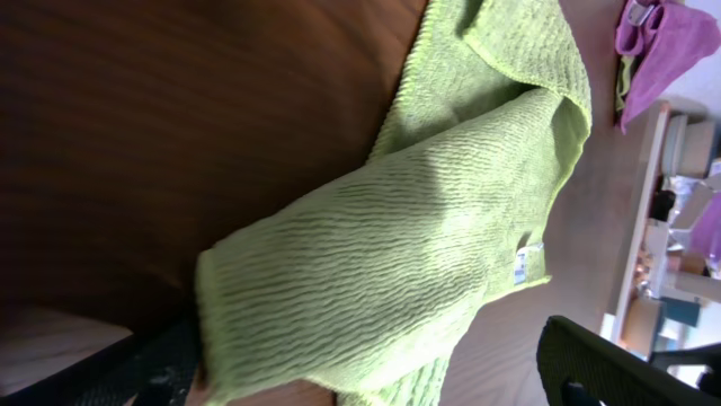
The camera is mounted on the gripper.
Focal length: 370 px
How far must the fingertips go to be at the white tag, in centimeters?
=> About 23.0 cm.
